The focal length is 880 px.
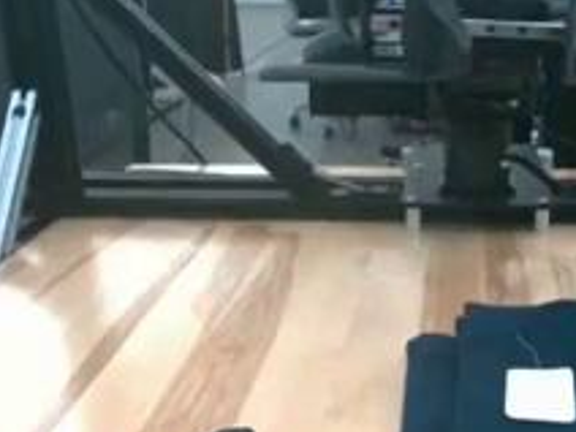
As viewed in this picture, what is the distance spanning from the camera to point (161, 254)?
0.704 meters

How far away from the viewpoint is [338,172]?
34.05 inches

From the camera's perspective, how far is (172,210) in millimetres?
795

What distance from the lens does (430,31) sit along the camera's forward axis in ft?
1.773

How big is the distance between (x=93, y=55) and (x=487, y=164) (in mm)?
346

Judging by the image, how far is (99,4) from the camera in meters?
0.753

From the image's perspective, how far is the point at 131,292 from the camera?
24.90 inches

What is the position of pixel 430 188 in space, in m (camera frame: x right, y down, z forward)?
(0.123, -0.023, 0.752)

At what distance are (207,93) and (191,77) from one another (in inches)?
0.70

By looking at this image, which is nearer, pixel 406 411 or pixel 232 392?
pixel 406 411

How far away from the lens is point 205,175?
84.2 centimetres

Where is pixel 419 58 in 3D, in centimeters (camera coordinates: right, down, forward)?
(8.3, -9.7, 55.3)

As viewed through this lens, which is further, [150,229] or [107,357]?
[150,229]

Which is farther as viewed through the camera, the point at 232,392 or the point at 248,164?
the point at 248,164

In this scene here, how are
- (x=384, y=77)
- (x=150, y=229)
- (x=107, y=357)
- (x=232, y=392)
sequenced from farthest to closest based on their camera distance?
(x=384, y=77) > (x=150, y=229) > (x=107, y=357) > (x=232, y=392)

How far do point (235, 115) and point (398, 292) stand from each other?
0.762 feet

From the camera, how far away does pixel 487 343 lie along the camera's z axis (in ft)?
1.588

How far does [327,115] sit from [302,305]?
0.595m

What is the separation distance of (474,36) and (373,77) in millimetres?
544

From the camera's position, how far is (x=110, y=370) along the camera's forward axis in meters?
0.519

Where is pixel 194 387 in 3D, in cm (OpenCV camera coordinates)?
(-5.0, 9.5, 49.4)

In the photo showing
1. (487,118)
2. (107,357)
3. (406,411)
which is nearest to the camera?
(406,411)

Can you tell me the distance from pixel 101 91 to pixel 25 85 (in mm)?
80
